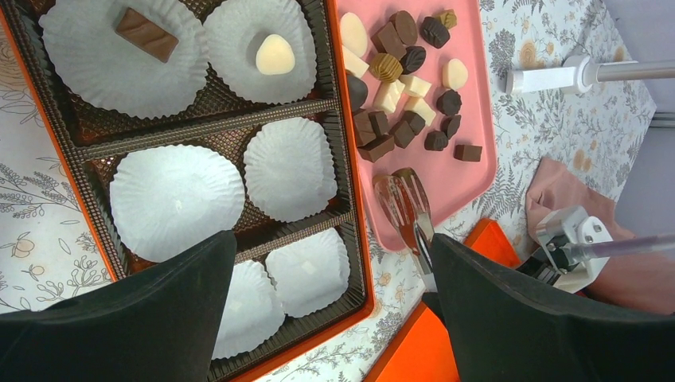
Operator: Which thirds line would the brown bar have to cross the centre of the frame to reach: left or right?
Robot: Right.
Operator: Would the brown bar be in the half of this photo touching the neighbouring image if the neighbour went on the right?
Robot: No.
